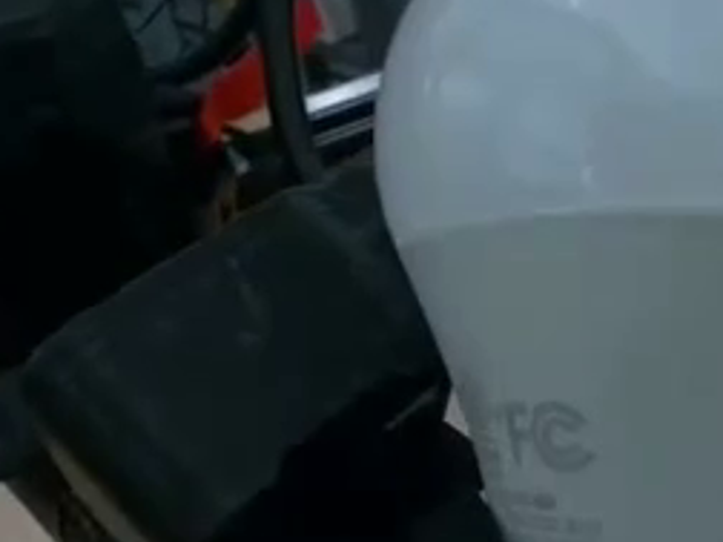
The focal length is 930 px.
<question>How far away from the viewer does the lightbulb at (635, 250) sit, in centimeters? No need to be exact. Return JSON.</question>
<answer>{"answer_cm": 7}</answer>
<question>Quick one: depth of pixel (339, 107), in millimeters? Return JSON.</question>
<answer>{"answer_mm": 598}</answer>
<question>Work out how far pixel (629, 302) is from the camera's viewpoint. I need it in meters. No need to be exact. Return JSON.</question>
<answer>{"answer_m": 0.08}</answer>
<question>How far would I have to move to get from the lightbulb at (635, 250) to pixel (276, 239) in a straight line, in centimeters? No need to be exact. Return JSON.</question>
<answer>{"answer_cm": 7}</answer>
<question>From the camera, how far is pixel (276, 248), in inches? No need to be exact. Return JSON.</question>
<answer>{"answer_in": 5}</answer>
